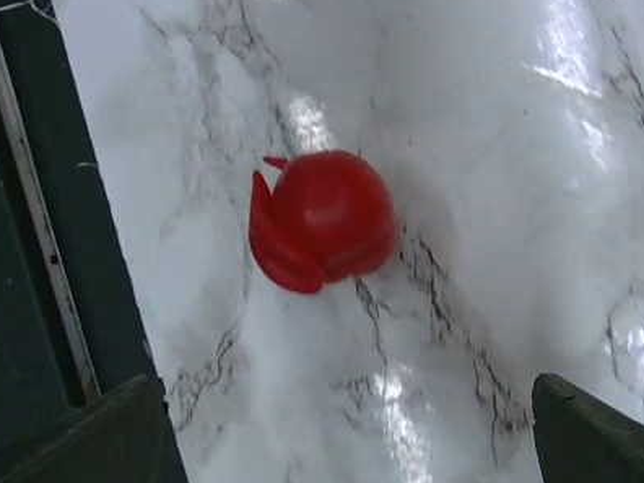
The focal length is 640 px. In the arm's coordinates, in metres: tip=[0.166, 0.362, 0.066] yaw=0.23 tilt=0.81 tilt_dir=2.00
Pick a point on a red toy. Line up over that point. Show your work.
Red toy: pixel (326, 226)
Spot straight below the gripper: (387, 355)
Offset right in the image ≈ -0.005 m
Offset up in the image ≈ 0.039 m
Image right, in the arm's axes = (cos(yaw), sin(yaw)) = (cos(0.23), sin(0.23)) = (0.974, 0.228)
Image up, in the arm's axes = (-sin(yaw), cos(yaw)) = (-0.228, 0.974)
Move = offset right × image right + offset up × image up = -0.005 × (0.974, 0.228) + 0.039 × (-0.228, 0.974) = (-0.014, 0.037) m
Target = tip + move = (0.166, 0.362) + (-0.014, 0.037) = (0.152, 0.399) m
Distance to move = √((-0.014)² + 0.037²) = 0.040 m
Lined up already (within 0.02 m)? 0.040 ≥ 0.02, so no
